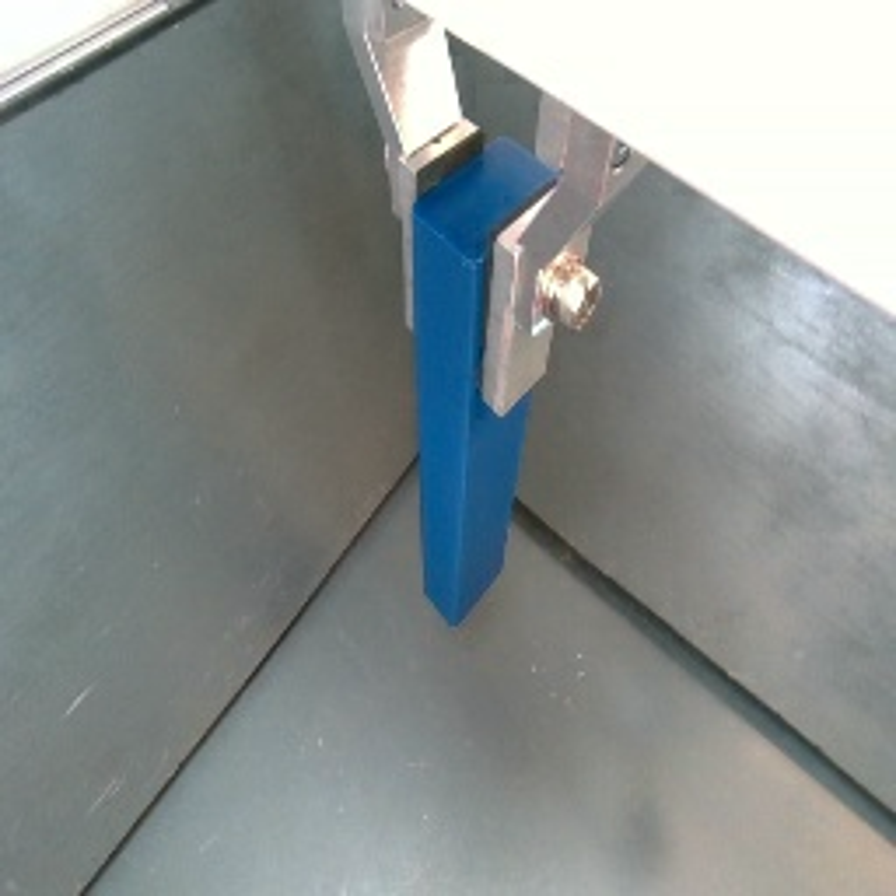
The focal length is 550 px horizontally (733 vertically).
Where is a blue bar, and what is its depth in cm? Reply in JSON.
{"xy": [470, 456], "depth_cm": 16.7}
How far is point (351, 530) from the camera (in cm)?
31.2
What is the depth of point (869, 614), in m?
0.25
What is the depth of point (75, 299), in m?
0.23
